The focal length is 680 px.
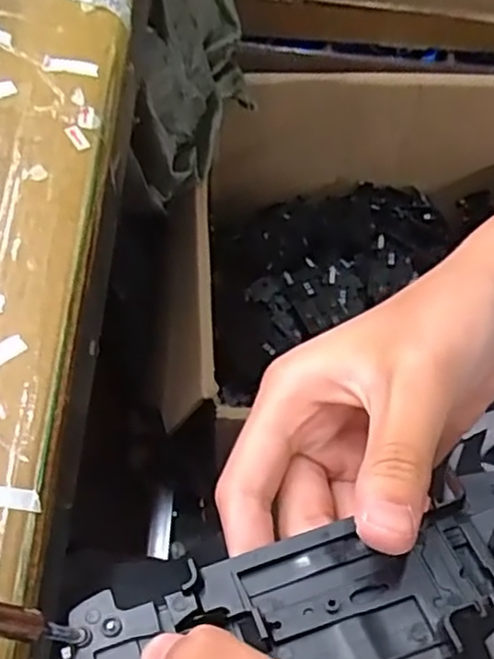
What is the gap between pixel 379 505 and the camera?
167 millimetres

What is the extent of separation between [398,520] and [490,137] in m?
0.892

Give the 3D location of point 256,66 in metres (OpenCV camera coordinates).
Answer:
(0.008, -0.294, 0.891)

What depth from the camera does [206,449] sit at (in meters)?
0.709

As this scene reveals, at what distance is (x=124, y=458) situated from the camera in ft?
2.232

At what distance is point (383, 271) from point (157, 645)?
2.293 ft

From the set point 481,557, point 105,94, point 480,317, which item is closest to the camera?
point 481,557

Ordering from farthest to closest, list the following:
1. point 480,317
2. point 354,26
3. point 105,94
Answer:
1. point 354,26
2. point 105,94
3. point 480,317

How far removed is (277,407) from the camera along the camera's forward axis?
0.666 ft

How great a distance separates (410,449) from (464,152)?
874 mm

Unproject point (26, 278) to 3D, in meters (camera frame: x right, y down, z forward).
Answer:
(-0.070, -0.014, 0.222)

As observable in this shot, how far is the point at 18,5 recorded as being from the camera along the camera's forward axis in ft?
0.941

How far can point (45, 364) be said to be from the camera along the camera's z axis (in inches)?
8.21

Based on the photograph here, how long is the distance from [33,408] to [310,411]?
8.2 centimetres

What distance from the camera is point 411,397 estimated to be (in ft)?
0.603

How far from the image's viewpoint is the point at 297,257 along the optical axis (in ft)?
2.709

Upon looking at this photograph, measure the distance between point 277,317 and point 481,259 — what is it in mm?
574

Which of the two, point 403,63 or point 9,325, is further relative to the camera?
point 403,63

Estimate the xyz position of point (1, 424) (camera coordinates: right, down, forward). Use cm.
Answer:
(-7.2, 2.9, 19.5)

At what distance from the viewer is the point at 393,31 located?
911 millimetres

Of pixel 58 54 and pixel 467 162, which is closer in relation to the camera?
pixel 58 54

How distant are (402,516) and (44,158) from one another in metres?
0.171

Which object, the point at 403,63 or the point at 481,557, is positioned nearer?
the point at 481,557
